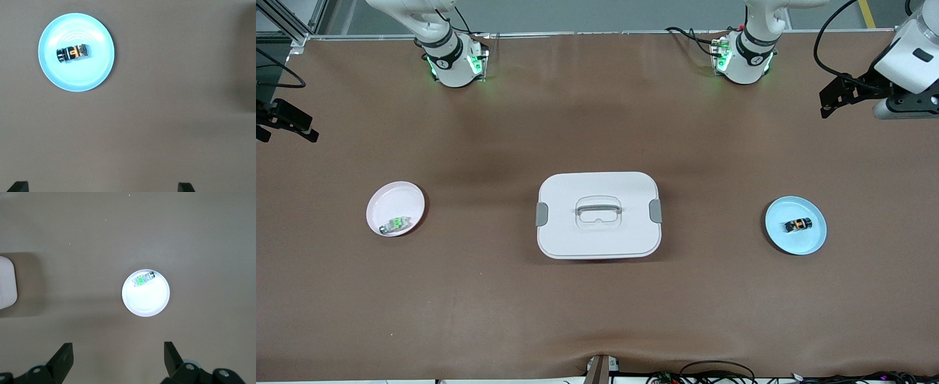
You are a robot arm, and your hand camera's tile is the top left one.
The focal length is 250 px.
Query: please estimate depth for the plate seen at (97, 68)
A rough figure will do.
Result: 24 inches.
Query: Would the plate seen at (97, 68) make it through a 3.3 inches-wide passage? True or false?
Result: False.
